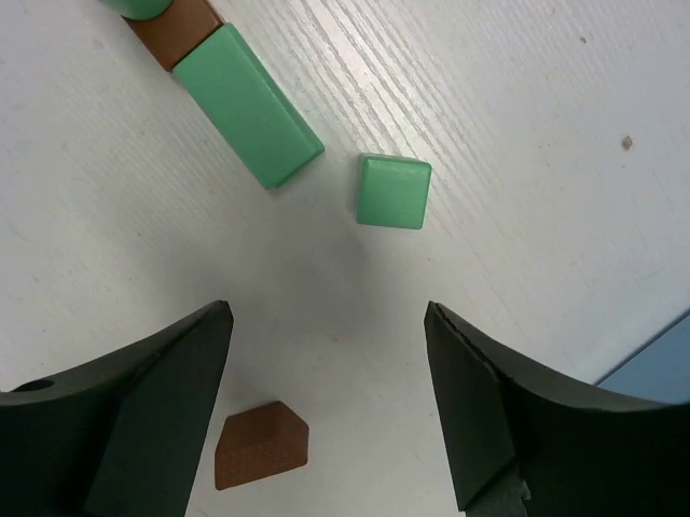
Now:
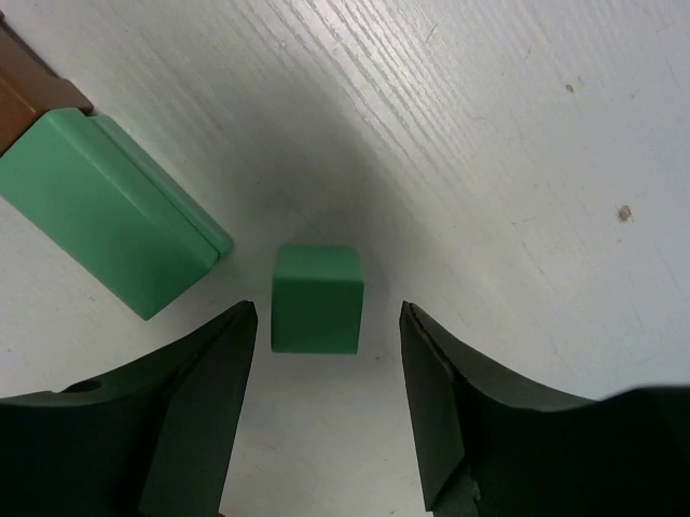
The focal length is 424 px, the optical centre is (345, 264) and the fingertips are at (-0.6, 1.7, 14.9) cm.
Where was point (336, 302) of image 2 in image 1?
[408, 190]
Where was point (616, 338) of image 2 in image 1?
[623, 254]
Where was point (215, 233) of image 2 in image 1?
[314, 137]
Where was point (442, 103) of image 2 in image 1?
[486, 48]
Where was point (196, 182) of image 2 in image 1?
[300, 102]
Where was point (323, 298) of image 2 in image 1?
[399, 182]
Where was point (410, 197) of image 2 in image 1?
[460, 120]
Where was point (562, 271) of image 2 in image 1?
[578, 190]
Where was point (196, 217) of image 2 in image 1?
[302, 123]
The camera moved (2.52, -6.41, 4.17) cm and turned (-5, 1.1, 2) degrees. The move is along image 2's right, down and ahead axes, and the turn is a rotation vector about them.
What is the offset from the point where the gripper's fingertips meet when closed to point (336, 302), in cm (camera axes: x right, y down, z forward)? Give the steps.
Same point in image 1: (408, 190)
Lens distortion: small
With the camera's turn undone = (408, 190) rotated by (5, -1.1, -2) degrees = (398, 149)
Parallax in y = 149 - 302 = -153 px
Pixels from centre = 149 - 264 = -115 px
Depth = (focal length × move down - pixels from centre × move ahead) / parallax = (424 × (-6.41) - (-115) × 4.17) / (-153) = (-2717.84 - (-479.55)) / (-153) = -2238.29 / (-153) = 14.6 cm
Right of the camera = (x - centre x) × depth / focal length = (336 - 345) × 14.6 / 424 = -0.3 cm
Down from the camera = (y - centre y) × depth / focal length = (302 - 264) × 14.6 / 424 = 1.3 cm
Offset = (right, down, depth) - fingertips = (-0.3, 1.3, 14.6) - (-0.6, 1.7, 14.9) = (0.3, -0.4, -0.3) cm
If I closed now, would that point be between the fingertips? yes
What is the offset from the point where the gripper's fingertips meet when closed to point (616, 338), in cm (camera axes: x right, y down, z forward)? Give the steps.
Same point in image 1: (623, 254)
Lens distortion: small
With the camera's turn undone = (623, 254) rotated by (5, -1.1, -2) degrees = (612, 208)
Parallax in y = 208 - 338 = -130 px
Pixels from centre = 208 - 264 = -56 px
Depth = (focal length × move down - pixels from centre × move ahead) / parallax = (424 × (-6.41) - (-56) × 4.17) / (-130) = (-2717.84 - (-233.52)) / (-130) = -2484.32 / (-130) = 19.1 cm
Right of the camera = (x - centre x) × depth / focal length = (616 - 345) × 19.1 / 424 = 12.2 cm
Down from the camera = (y - centre y) × depth / focal length = (338 - 264) × 19.1 / 424 = 3.3 cm
Offset = (right, down, depth) - fingertips = (12.2, 3.3, 19.1) - (-0.6, 1.7, 14.9) = (12.8, 1.6, 4.2) cm
If I closed now, would that point be between the fingertips? no
